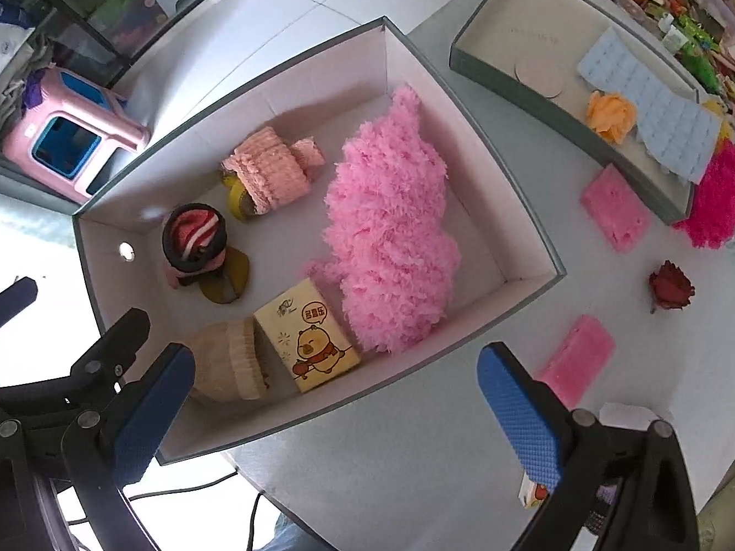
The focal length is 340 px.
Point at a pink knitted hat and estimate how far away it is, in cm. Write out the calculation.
Pixel: (266, 168)
Endpoints: (245, 188), (312, 140)
Apparent size = sqrt((312 - 245)**2 + (188 - 140)**2) = 82 px
True size ~ 5.8 cm
Depth = focal length * true size / apparent size = 340 * 5.8 / 82 = 24.0 cm
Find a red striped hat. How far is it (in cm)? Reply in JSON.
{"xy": [194, 237], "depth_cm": 24.0}
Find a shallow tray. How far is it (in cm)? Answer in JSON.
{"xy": [475, 58], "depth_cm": 24.0}
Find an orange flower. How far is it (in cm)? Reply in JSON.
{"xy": [609, 113], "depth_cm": 20.7}
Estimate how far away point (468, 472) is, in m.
0.22
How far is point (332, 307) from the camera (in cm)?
24.5
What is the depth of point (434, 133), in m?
0.23
